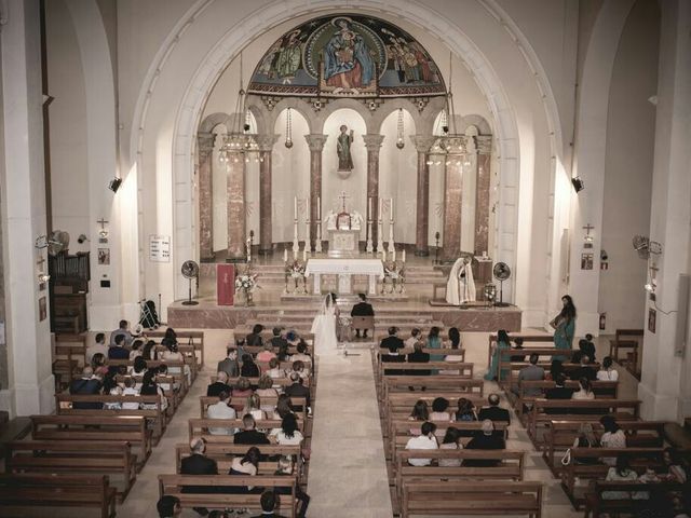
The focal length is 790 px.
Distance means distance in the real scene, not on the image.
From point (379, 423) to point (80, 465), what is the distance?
196 inches

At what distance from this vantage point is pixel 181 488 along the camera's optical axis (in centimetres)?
928

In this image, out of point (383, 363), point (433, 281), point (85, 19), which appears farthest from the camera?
point (433, 281)

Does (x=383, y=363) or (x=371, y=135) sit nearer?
(x=383, y=363)

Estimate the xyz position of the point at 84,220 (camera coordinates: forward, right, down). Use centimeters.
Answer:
(1998, -663, -98)

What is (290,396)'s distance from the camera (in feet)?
39.8

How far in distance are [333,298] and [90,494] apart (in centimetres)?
915

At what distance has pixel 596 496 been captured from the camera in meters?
9.02

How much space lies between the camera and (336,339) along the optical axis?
1758 centimetres

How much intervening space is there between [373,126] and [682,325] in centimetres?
1502

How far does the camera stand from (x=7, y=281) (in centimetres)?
1267

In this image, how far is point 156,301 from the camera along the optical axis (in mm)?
20203

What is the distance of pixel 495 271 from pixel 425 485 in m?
11.1

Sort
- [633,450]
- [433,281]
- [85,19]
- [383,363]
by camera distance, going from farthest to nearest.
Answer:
1. [433,281]
2. [85,19]
3. [383,363]
4. [633,450]

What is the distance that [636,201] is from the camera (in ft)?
62.7

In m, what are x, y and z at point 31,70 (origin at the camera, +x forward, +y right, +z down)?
(12.73, -5.08, -3.05)

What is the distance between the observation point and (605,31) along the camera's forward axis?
58.2 ft

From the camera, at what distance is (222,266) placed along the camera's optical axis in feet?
64.4

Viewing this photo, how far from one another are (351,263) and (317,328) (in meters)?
3.55

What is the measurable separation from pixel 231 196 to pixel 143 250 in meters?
5.44

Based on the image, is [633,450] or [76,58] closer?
[633,450]

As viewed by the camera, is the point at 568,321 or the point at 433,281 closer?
the point at 568,321

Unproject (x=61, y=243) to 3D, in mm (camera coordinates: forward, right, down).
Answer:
(13469, -4878, -268)
